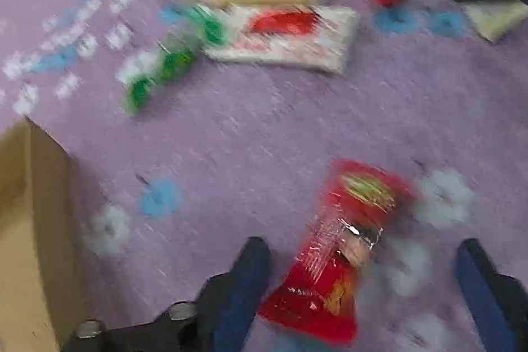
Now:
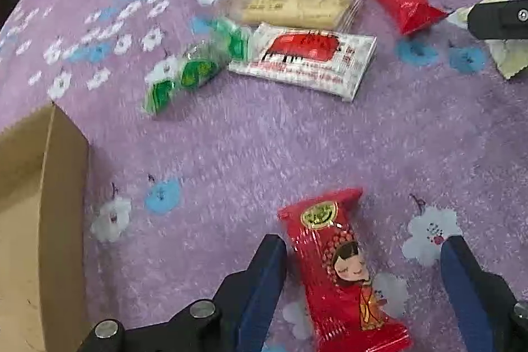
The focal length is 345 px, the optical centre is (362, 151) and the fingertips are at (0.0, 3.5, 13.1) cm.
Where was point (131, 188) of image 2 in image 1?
[123, 196]
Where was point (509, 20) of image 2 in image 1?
out of view
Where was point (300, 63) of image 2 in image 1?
[281, 41]
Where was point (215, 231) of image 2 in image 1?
[222, 228]
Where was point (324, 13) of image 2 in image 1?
out of view
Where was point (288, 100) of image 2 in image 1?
[274, 81]
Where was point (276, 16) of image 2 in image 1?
out of view
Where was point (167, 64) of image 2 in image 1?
[139, 60]
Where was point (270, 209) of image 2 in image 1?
[277, 197]
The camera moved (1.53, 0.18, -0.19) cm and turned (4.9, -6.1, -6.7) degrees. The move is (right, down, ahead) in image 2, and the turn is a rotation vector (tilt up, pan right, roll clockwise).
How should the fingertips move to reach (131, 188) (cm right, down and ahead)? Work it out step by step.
Same point in image 1: (123, 196)
Lens distortion: significant, but it mostly cancels in the depth
With the camera's turn undone = (123, 196) rotated by (-4.9, 6.1, 6.7) degrees = (167, 198)
Parallax in x = 167 - 131 = 36 px
Pixels from centre = 167 - 362 = -195 px
Depth = (focal length * move right - pixels from centre * move ahead) / parallax = (345 * 1.53 - (-195) * (-0.19)) / 36 = (527.85 - 37.05) / 36 = 490.8 / 36 = 13.6 cm
Right of the camera ~ -10.9 cm
Down from the camera ~ 1.7 cm
From the fingertips = (right, down, depth) - fingertips = (-10.9, 1.7, 13.6) - (0.0, 3.5, 13.1) = (-10.9, -1.8, 0.5) cm
Between the fingers? no
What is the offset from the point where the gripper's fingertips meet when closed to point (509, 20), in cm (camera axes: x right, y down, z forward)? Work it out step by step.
Same point in image 1: out of view, so can't triangulate
Depth ~ 13.7 cm
Right of the camera ~ 6.6 cm
Down from the camera ~ -5.9 cm
From the fingertips = (right, down, depth) - fingertips = (6.6, -5.9, 13.7) - (0.0, 3.5, 13.1) = (6.6, -9.4, 0.6) cm
Between the fingers? no
